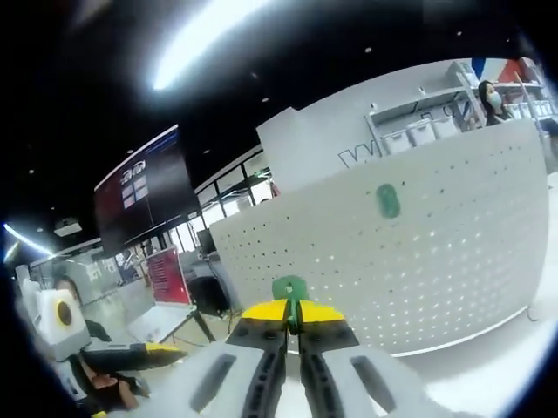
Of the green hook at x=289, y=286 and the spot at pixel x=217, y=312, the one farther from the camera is the spot at pixel x=217, y=312.
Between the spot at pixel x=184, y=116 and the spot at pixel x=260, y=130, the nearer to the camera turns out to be the spot at pixel x=184, y=116.
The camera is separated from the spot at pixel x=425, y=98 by 1.40 m.
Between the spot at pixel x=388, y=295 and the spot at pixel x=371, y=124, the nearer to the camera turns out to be the spot at pixel x=388, y=295.
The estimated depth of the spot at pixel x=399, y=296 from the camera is 0.23 m.
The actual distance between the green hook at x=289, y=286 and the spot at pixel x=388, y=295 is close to 0.21 m.
